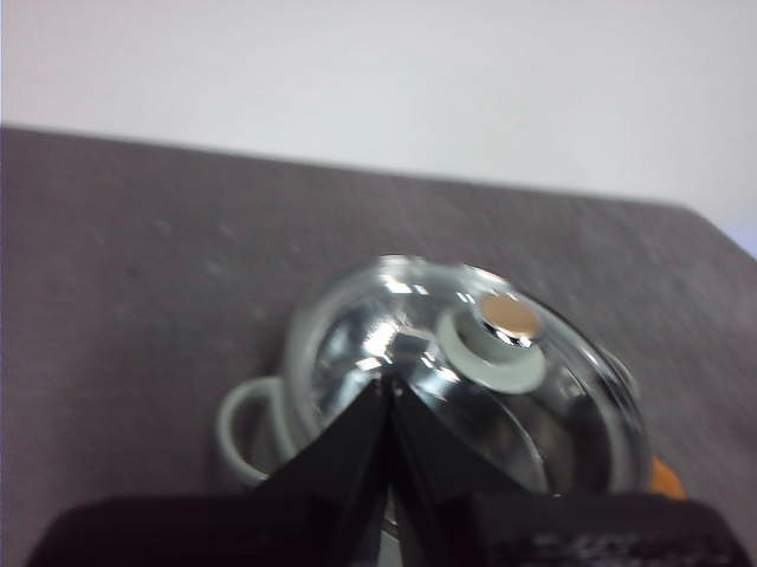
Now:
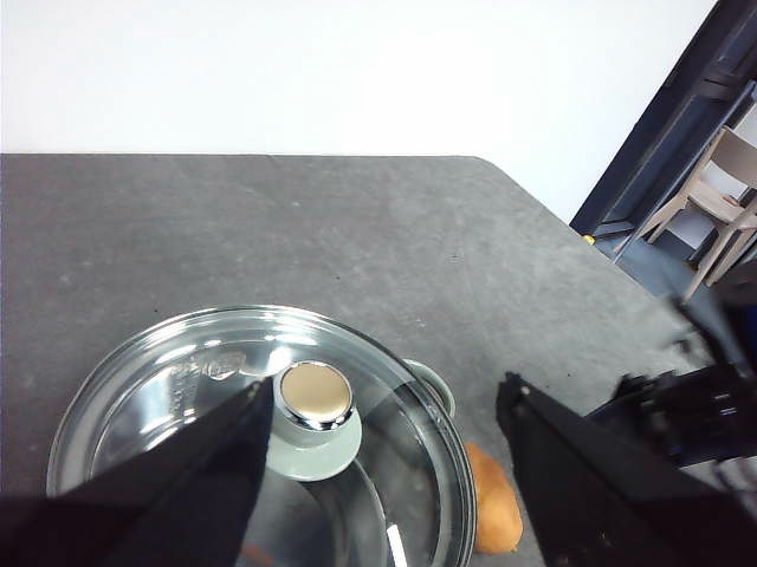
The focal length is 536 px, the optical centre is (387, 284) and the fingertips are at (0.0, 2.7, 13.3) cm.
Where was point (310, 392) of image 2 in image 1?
[504, 315]
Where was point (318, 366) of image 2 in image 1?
[515, 301]
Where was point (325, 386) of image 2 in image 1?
[518, 316]
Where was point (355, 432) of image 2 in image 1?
[535, 367]
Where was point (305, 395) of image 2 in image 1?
[499, 315]
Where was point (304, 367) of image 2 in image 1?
[500, 297]
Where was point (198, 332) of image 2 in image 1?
[404, 276]
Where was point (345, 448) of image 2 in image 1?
[524, 374]
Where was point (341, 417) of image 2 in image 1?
[527, 341]
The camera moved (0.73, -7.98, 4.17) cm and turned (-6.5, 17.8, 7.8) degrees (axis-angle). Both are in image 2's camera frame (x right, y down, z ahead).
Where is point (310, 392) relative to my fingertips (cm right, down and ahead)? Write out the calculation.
Same point in image 1: (504, 315)
Lens distortion: small
With the camera's turn undone = (504, 315) rotated by (6.5, -17.8, -7.8) degrees = (335, 249)
Parallax in y = 249 - 392 = -143 px
Pixels from centre = 249 - 284 = -35 px
Depth = (focal length × move down - pixels from centre × move ahead) / parallax = (536 × (-7.98) - (-35) × 4.17) / (-143) = (-4277.28 - (-145.95)) / (-143) = -4131.33 / (-143) = 28.9 cm
Right of the camera = (x - centre x) × depth / focal length = (310 - 387) × 28.9 / 536 = -4.2 cm
Down from the camera = (y - centre y) × depth / focal length = (392 - 284) × 28.9 / 536 = 5.8 cm
Offset = (right, down, depth) - fingertips = (-4.2, 5.8, 28.9) - (0.0, 2.7, 13.3) = (-4.2, 3.1, 15.6) cm
Between the fingers? no
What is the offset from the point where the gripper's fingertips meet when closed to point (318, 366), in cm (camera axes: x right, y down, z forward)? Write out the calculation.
Same point in image 1: (515, 301)
Lens distortion: small
With the camera's turn undone = (515, 301) rotated by (6.5, -17.8, -7.8) degrees = (344, 234)
Parallax in y = 234 - 366 = -132 px
Pixels from centre = 234 - 284 = -50 px
Depth = (focal length × move down - pixels from centre × move ahead) / parallax = (536 × (-7.98) - (-50) × 4.17) / (-132) = (-4277.28 - (-208.5)) / (-132) = -4068.78 / (-132) = 30.8 cm
Right of the camera = (x - centre x) × depth / focal length = (318 - 387) × 30.8 / 536 = -4.0 cm
Down from the camera = (y - centre y) × depth / focal length = (366 - 284) × 30.8 / 536 = 4.7 cm
Offset = (right, down, depth) - fingertips = (-4.0, 4.7, 30.8) - (0.0, 2.7, 13.3) = (-4.0, 2.0, 17.5) cm
Between the fingers? no
